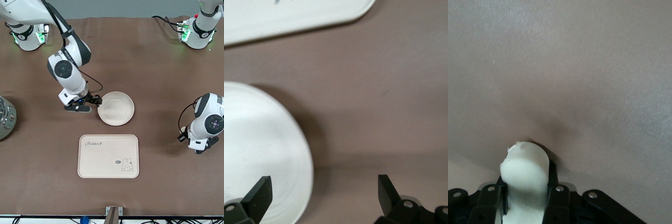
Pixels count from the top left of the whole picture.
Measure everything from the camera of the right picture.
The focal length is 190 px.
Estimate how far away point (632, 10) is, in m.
0.12
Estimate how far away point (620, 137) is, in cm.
14.8
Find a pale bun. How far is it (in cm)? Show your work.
Position in the image: (526, 167)
Edges: (506, 183), (548, 183)
Size in the image = 548 - 506 = 42 px
Real size: about 2.8 cm
Depth = focal length * real size / size in the image = 190 * 2.8 / 42 = 12.7 cm
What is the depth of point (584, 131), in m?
0.15
